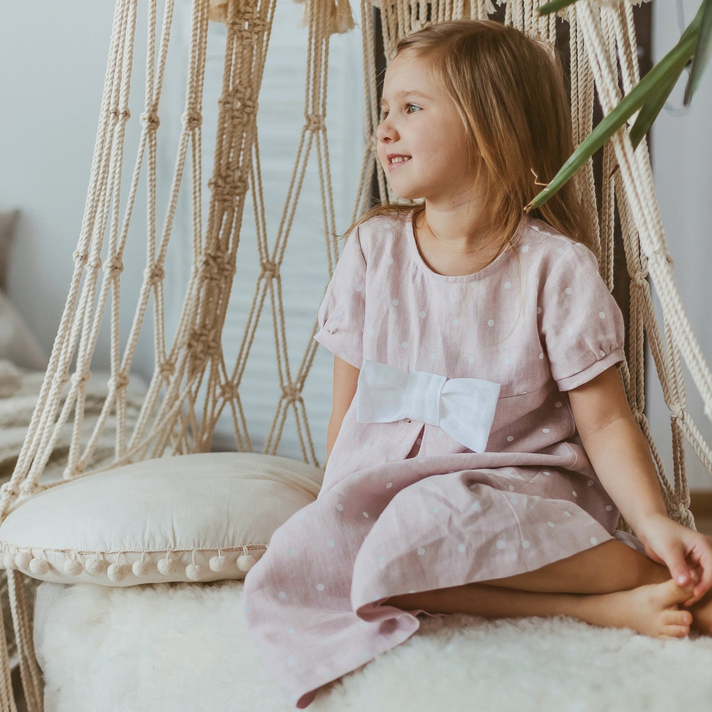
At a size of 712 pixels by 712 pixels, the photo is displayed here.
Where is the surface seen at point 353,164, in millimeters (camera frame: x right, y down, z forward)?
(-6, -429, 1646)

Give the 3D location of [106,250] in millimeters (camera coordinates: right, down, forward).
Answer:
(-637, -270, 1878)

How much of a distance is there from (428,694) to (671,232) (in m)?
1.36

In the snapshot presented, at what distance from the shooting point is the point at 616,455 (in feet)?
2.48

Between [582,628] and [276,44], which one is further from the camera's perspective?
[276,44]

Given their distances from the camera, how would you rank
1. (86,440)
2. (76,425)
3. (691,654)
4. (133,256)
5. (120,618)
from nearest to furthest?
(691,654) → (120,618) → (76,425) → (86,440) → (133,256)

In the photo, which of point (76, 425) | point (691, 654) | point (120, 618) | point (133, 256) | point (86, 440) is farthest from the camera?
point (133, 256)

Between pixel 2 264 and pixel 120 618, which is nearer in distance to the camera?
pixel 120 618

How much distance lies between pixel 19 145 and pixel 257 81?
0.97 meters

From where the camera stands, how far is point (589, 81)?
0.96m

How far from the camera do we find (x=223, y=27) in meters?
1.62

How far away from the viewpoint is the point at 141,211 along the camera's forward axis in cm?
191

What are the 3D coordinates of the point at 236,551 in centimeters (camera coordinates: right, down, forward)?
(-13, 21, 78)

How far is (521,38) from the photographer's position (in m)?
0.85

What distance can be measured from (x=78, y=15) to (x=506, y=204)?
1.34m

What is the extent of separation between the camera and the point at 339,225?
1662 millimetres

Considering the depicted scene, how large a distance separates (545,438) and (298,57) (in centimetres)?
115

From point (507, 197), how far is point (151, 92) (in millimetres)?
461

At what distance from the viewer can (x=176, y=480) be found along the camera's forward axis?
2.78 feet

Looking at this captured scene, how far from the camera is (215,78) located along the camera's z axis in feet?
5.46

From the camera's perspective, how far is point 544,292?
31.7 inches

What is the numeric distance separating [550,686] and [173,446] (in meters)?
0.82

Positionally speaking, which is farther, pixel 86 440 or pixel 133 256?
pixel 133 256
